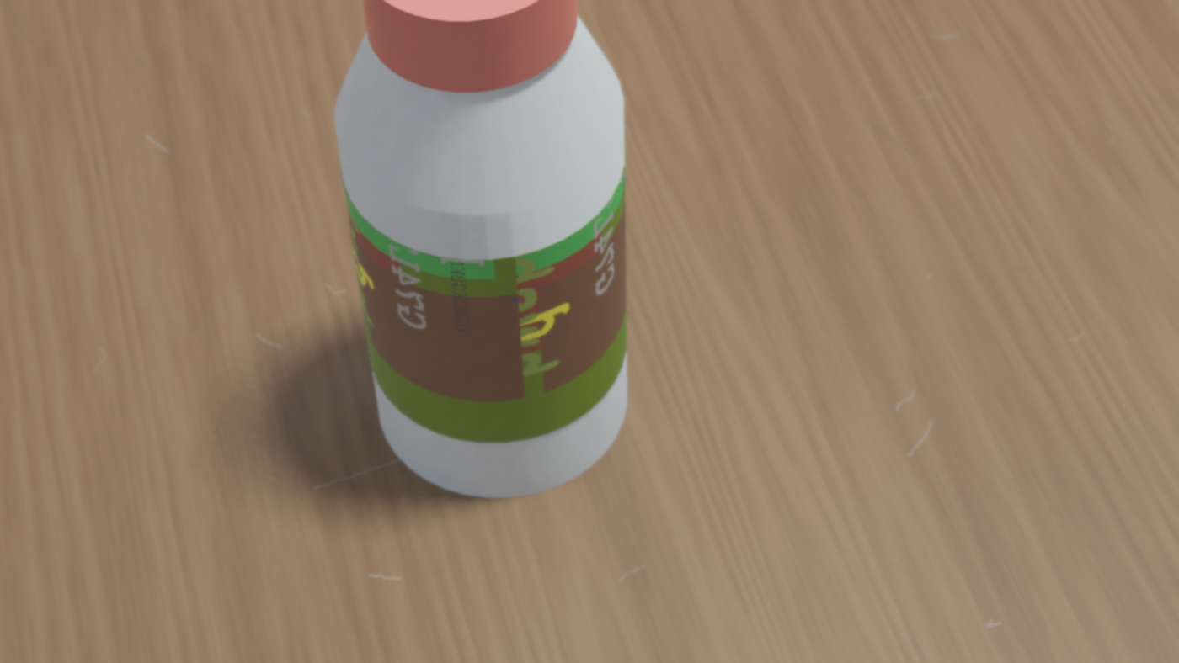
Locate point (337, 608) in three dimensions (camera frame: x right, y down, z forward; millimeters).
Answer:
(-40, 44, 344)

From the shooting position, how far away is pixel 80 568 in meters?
0.35

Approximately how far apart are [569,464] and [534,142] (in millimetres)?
72

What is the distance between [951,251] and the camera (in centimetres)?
39.1

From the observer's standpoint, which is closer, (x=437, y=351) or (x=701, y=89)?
(x=437, y=351)

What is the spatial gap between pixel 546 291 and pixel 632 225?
0.08 m

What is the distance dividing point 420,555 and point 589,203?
2.80 inches

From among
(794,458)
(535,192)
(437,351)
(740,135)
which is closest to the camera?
(535,192)

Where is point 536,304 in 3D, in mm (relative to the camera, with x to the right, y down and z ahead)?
(-8, -4, 323)

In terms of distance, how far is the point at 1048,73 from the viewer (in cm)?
42.1

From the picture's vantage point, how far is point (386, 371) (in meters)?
0.35

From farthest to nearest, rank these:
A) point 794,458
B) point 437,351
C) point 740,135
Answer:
point 740,135
point 794,458
point 437,351

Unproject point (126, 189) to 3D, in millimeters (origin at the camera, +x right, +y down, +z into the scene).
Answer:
(-87, -27, 406)

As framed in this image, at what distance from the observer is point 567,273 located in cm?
32.1

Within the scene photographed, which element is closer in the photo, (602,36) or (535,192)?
(535,192)

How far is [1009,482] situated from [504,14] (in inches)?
4.98

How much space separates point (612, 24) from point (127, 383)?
0.12 metres

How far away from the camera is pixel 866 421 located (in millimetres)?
366

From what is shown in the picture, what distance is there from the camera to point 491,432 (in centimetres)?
34.4

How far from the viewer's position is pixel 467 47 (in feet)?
0.95

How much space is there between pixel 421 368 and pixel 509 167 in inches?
1.83

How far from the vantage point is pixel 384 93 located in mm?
303

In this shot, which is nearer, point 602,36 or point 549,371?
point 549,371
